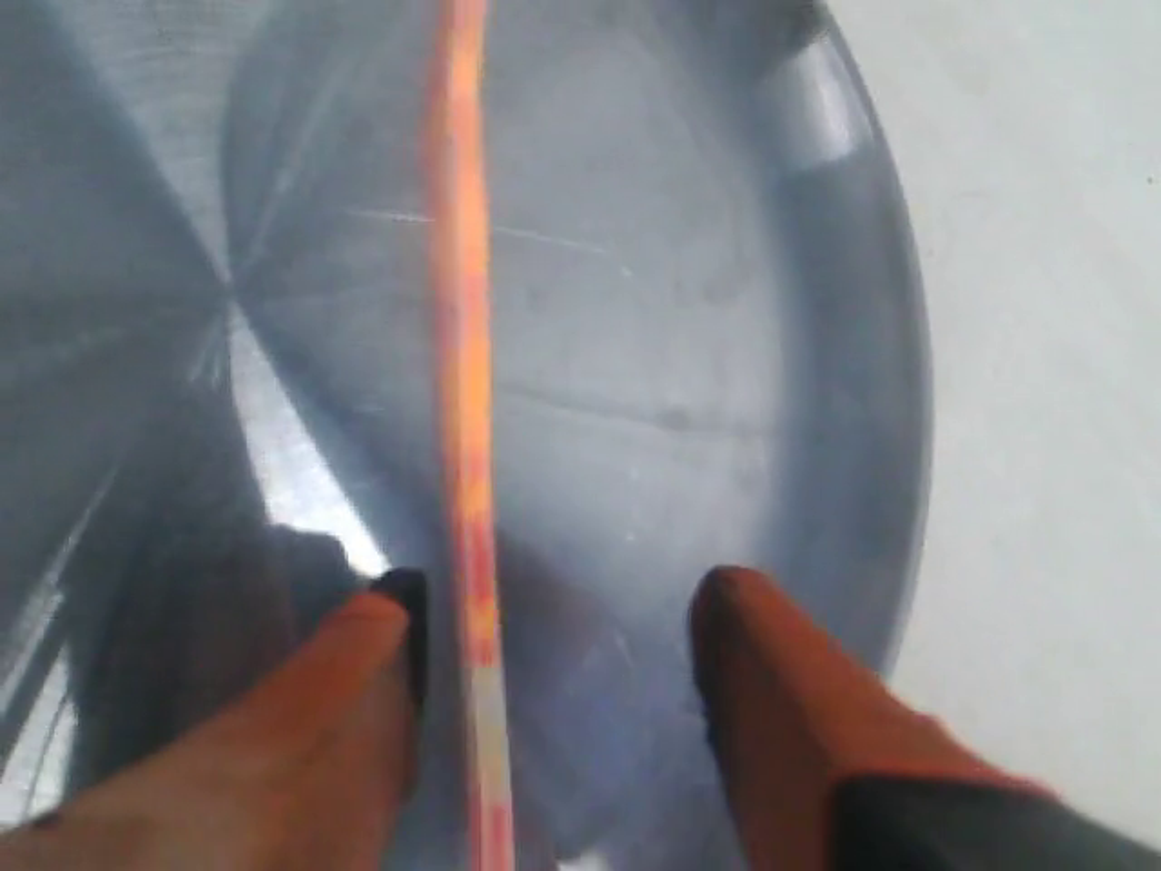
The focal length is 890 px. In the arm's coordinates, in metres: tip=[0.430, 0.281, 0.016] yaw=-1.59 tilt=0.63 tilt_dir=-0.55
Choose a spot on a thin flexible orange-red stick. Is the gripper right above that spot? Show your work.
Thin flexible orange-red stick: at (458, 185)
Going straight down, the gripper lands at: (506, 620)
Gap right in the picture ≈ -0.010 m
Gap up in the picture ≈ 0.076 m
Picture right, in the arm's axes = (cos(yaw), sin(yaw)) = (cos(-1.59), sin(-1.59)) = (-0.019, -1.000)
Picture up, in the arm's axes = (-sin(yaw), cos(yaw)) = (1.000, -0.019)
Move = gap right * picture right + gap up * picture up = -0.010 * (-0.019, -1.000) + 0.076 * (1.000, -0.019) = (0.076, 0.009) m
New position = tip + move = (0.430, 0.281) + (0.076, 0.009) = (0.506, 0.290) m
Length of the move = sqrt(0.076^2 + 0.009^2) = 0.077 m
Lined up (within 0.02 m)? 0.077 >= 0.02, so no
